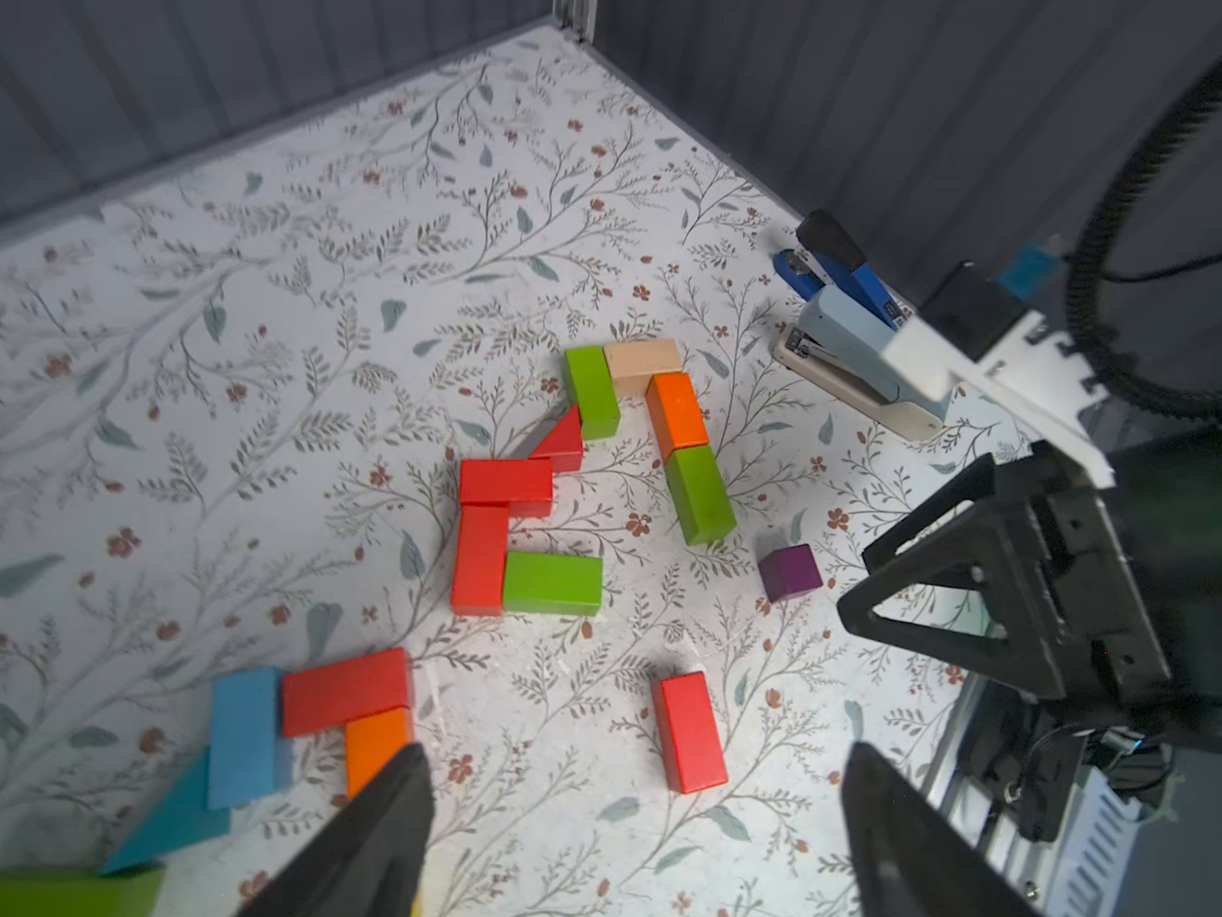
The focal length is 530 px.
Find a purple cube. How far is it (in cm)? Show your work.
Location: (787, 570)
Edge pixels: (762, 580), (816, 563)
Apparent size = sqrt((816 - 762)^2 + (580 - 563)^2) = 57 px
True size: about 3.8 cm
Distance from the camera = focal length * true size / apparent size = 530 * 3.8 / 57 = 35.3 cm
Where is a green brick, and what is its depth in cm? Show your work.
Location: (547, 583)
Edge pixels: (504, 581), (602, 589)
Apparent size = sqrt((602 - 504)^2 + (589 - 581)^2) = 98 px
True size: about 6.0 cm
Distance from the camera = focal length * true size / apparent size = 530 * 6.0 / 98 = 32.4 cm
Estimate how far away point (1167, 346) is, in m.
0.48
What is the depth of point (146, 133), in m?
0.43
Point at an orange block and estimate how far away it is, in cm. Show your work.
Location: (672, 397)
Edge pixels: (663, 374), (685, 447)
Apparent size = sqrt((685 - 663)^2 + (447 - 374)^2) = 76 px
True size: about 5.8 cm
Distance from the camera = focal length * true size / apparent size = 530 * 5.8 / 76 = 40.4 cm
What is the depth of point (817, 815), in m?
0.33
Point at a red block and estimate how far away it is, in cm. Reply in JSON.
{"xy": [683, 704], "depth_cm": 31.3}
